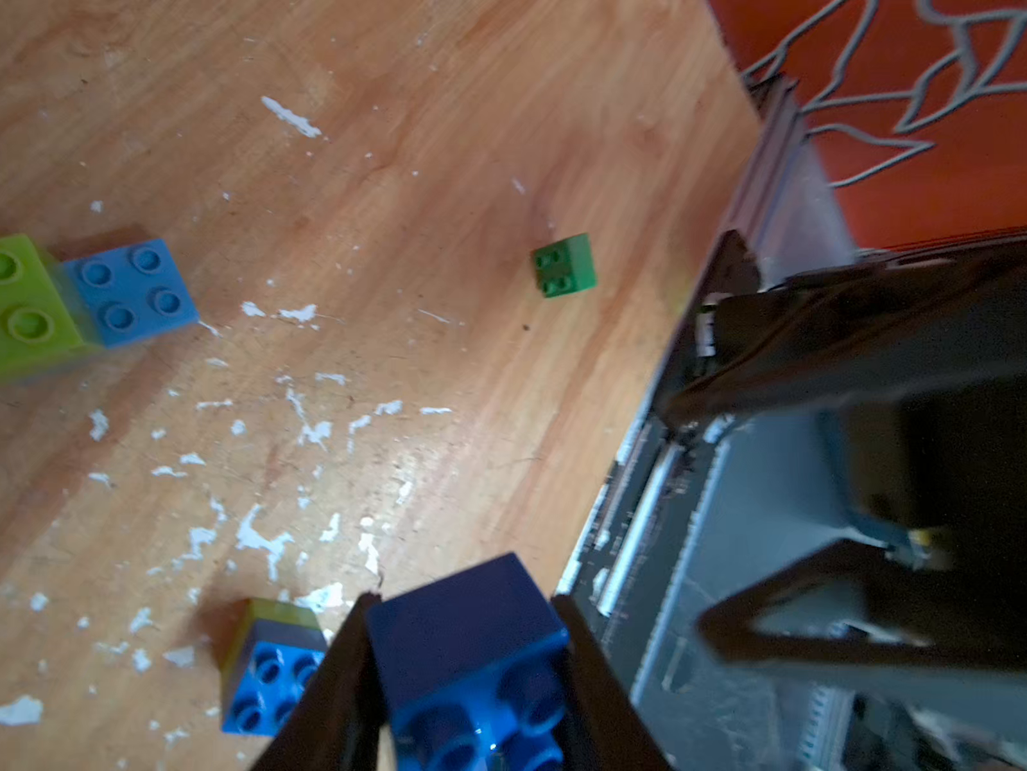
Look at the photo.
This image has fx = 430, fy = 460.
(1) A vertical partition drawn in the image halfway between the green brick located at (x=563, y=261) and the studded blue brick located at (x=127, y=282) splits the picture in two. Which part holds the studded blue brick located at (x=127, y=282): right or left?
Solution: left
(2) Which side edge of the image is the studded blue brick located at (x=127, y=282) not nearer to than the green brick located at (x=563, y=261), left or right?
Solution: right
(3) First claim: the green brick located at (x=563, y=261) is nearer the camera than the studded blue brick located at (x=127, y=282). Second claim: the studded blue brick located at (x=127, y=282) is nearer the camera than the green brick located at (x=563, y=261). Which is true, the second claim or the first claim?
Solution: the second claim
